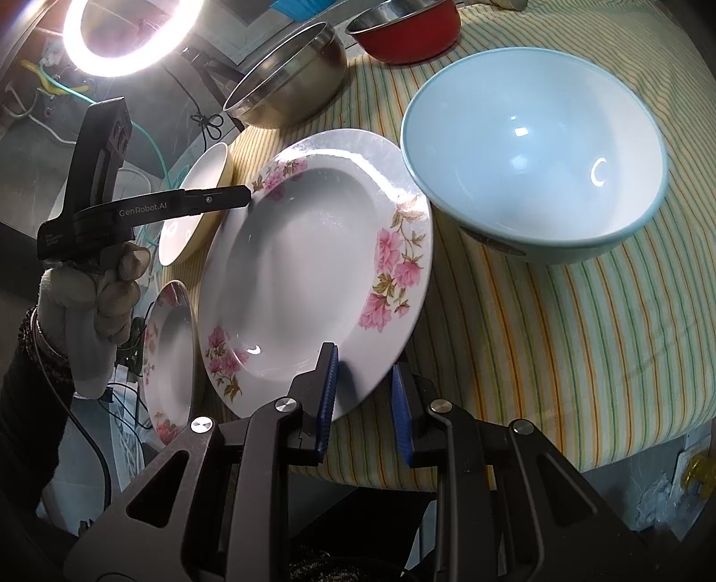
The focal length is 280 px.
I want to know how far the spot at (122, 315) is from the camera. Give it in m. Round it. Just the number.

0.15

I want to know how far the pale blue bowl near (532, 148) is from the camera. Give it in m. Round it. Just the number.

0.10

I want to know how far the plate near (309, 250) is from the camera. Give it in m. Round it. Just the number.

0.18

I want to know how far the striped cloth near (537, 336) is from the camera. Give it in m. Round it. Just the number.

0.10

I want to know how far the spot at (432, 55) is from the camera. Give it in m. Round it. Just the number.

0.18

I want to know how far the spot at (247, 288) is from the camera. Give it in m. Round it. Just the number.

0.20

